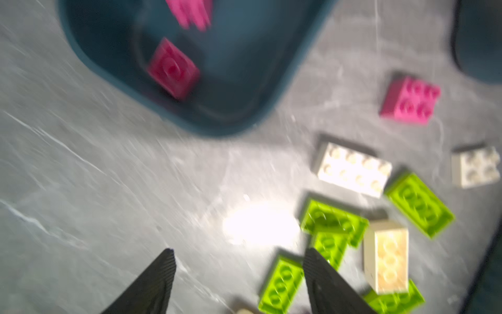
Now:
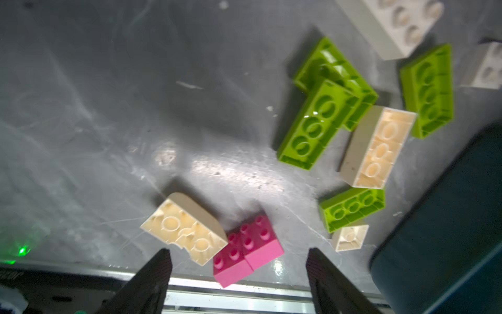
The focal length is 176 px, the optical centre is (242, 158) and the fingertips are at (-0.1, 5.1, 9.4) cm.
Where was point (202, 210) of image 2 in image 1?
out of view
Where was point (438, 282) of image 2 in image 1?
out of view
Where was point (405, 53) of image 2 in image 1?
[377, 195]
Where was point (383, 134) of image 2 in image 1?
[385, 248]
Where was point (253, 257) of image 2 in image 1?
out of view
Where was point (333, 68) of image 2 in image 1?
[326, 213]
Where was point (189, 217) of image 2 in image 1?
out of view
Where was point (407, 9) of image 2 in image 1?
[363, 176]
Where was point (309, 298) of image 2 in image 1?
out of view
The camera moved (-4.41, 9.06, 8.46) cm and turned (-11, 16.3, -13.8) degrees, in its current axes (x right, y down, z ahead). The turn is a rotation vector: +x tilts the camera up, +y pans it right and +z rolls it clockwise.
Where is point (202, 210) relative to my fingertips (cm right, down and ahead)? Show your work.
Match in image 1: out of view, so can't triangulate
Estimated depth: about 15.0 cm
Right of the camera: about -3.4 cm
Down from the camera: about 4.2 cm
Offset = (right, down, depth) - fingertips = (-3.4, 4.2, 15.0) - (-0.1, 5.1, 9.4) = (-3.3, -0.9, 5.6) cm
Between the fingers? no
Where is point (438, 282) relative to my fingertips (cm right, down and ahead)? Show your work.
Match in image 1: out of view, so can't triangulate
Estimated depth: about 16.0 cm
Right of the camera: about 18.0 cm
Down from the camera: about 10.6 cm
Offset = (right, down, depth) - fingertips = (18.0, 10.6, 16.0) - (-0.1, 5.1, 9.4) = (18.1, 5.5, 6.6) cm
Between the fingers? no
